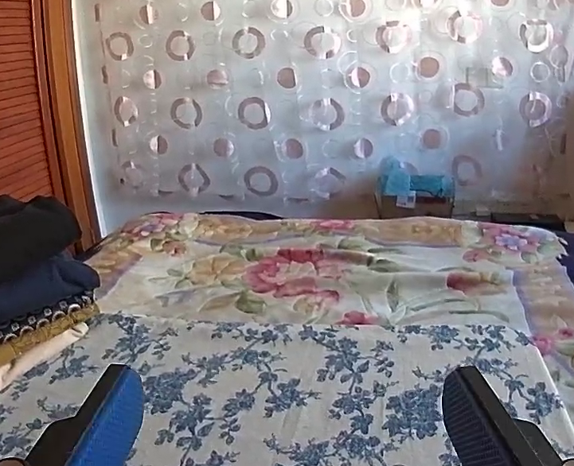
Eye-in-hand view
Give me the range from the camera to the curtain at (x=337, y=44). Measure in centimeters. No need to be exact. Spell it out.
two hundred centimetres
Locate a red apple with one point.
no red apple in this image
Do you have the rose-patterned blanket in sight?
yes
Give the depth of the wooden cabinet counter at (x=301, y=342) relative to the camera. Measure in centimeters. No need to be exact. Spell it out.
not visible
